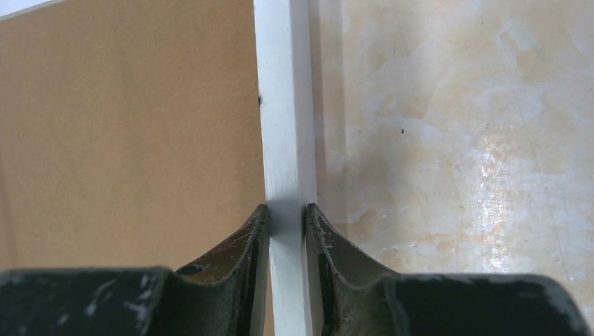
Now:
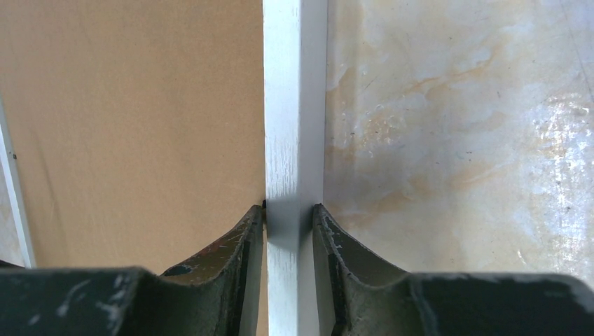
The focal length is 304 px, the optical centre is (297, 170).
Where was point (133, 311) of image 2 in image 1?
on the gripper
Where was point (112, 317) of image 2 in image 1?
on the gripper
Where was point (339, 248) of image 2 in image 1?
on the gripper
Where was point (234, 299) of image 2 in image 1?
on the gripper
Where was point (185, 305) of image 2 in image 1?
on the gripper
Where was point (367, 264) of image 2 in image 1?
on the gripper
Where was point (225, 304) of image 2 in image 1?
on the gripper
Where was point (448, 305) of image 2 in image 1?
on the gripper
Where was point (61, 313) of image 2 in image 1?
on the gripper
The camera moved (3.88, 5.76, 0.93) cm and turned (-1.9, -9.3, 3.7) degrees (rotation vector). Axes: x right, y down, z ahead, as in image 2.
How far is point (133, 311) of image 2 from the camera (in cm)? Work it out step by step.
Match in image 1: it moves with the camera, so can't triangulate
Depth by eye ≈ 3.2 cm
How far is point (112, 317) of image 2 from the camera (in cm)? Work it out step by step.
Match in image 1: it moves with the camera, so can't triangulate
Depth by eye ≈ 3.0 cm
